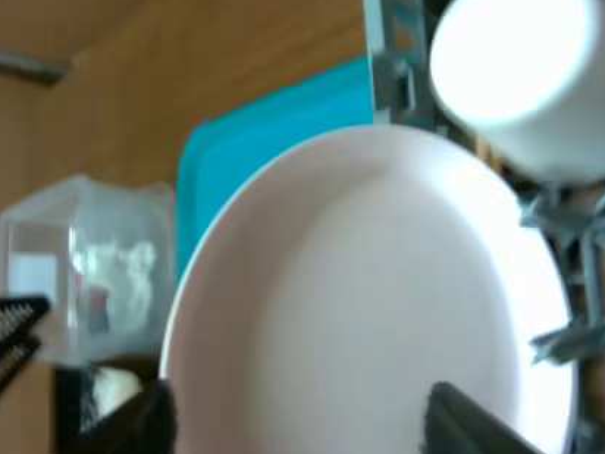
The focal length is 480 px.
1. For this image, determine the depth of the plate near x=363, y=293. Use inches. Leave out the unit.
7.7
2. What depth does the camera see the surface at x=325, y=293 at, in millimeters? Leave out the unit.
187
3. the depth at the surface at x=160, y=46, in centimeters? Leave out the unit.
57.9
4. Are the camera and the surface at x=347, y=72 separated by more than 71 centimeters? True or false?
False
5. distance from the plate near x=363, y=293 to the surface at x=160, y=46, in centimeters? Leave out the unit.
49.7
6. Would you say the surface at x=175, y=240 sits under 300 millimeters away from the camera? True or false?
False
